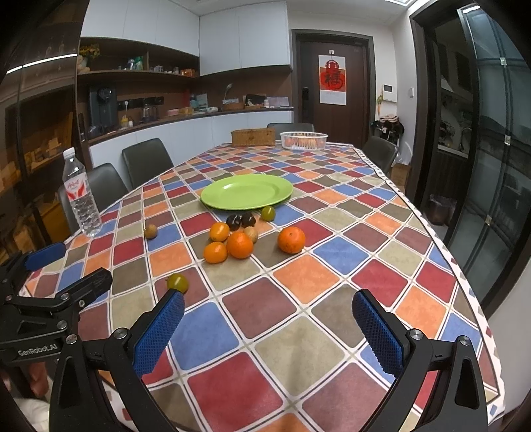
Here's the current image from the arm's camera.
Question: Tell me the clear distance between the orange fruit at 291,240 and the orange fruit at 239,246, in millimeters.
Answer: 37

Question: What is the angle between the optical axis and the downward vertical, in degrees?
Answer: 61

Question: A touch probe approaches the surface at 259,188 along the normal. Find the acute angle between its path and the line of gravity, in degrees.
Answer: 6

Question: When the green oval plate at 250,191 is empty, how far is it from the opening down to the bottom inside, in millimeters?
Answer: 15

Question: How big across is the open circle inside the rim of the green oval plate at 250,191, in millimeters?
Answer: 190

